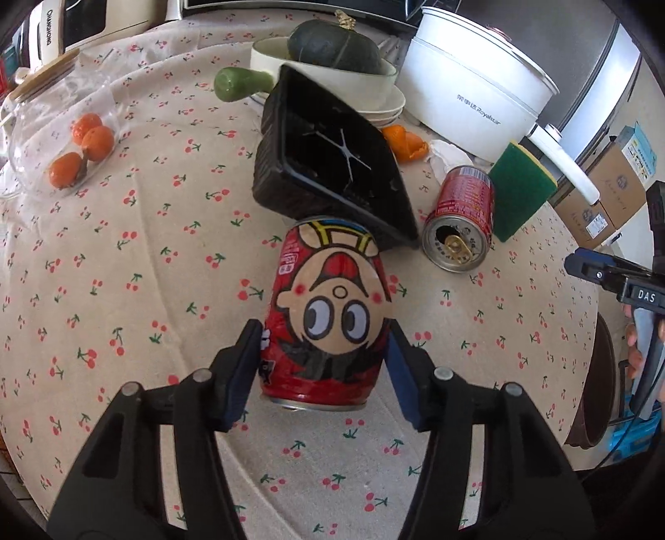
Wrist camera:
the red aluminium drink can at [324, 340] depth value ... 89 millimeters
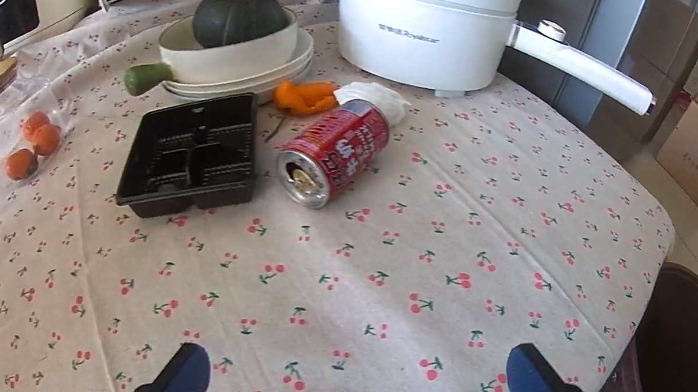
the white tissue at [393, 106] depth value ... 315 millimeters
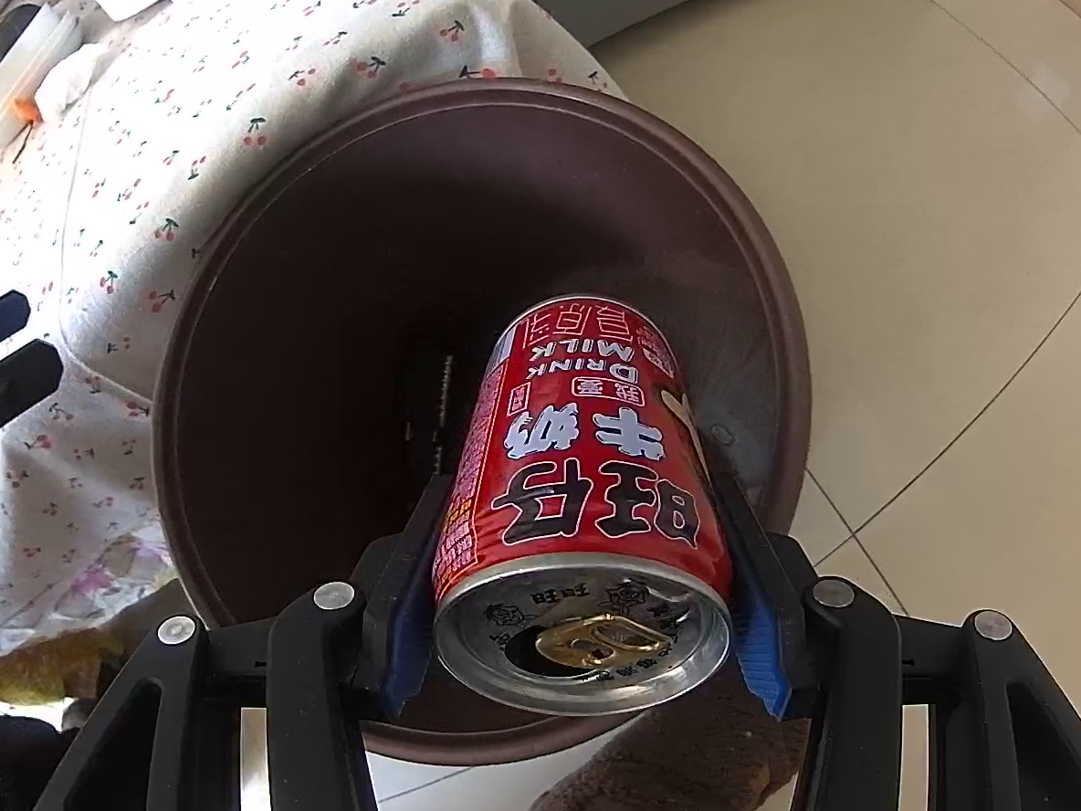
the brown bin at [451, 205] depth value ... 268 millimeters
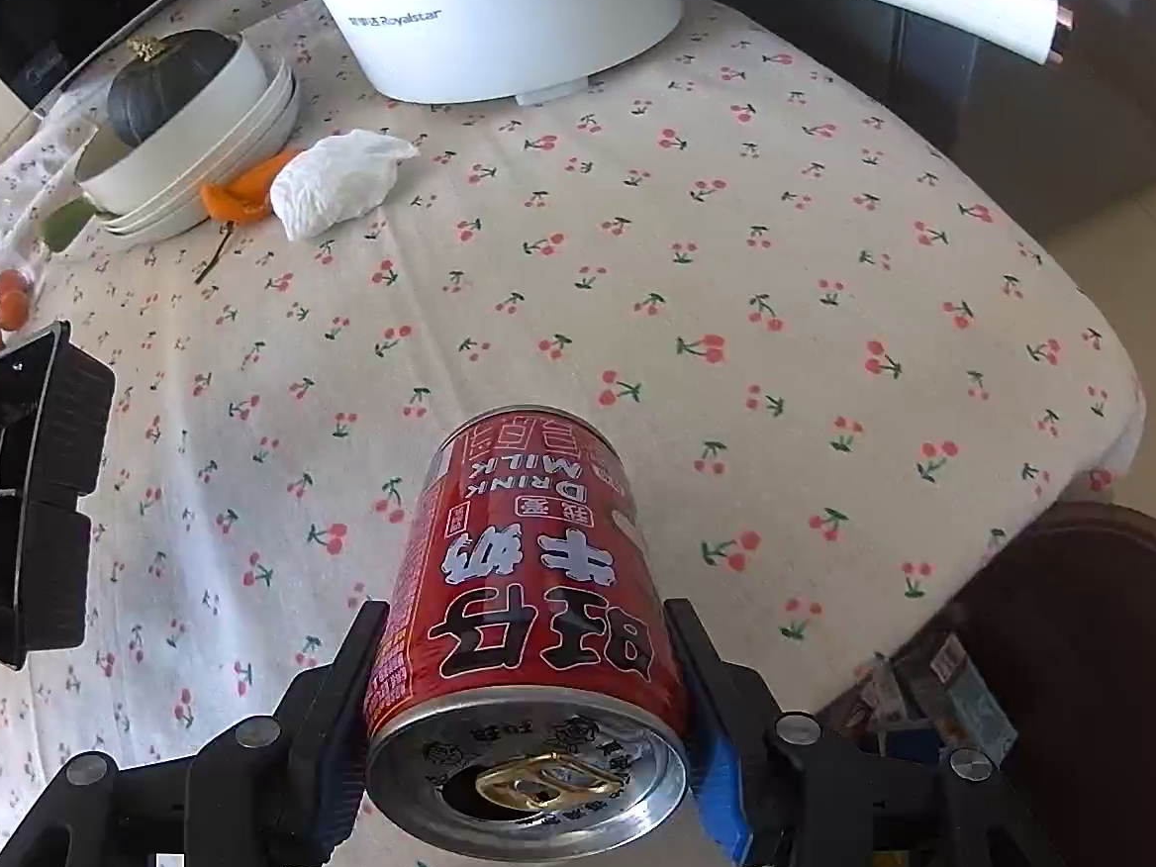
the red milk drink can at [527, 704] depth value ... 74 millimeters
